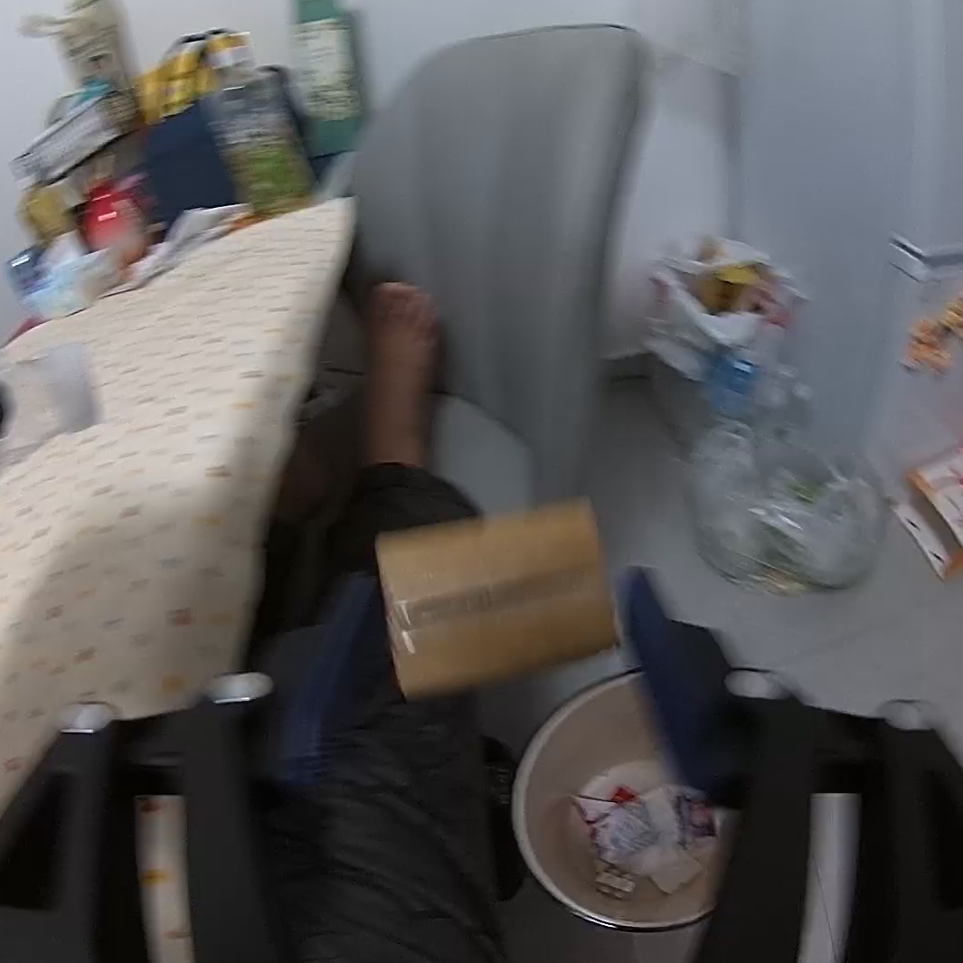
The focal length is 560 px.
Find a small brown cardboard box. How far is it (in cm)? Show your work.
Pixel: (512, 593)
Edge pixels: (387, 617), (605, 580)
Size in the image = √((605 - 387)² + (617 - 580)²) = 221 px
True size ≈ 4.3 cm
Depth = focal length · true size / size in the image = 560 · 4.3 / 221 = 10.9 cm
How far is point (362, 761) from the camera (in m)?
0.29
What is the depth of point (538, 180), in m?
0.47
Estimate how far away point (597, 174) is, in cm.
35.8
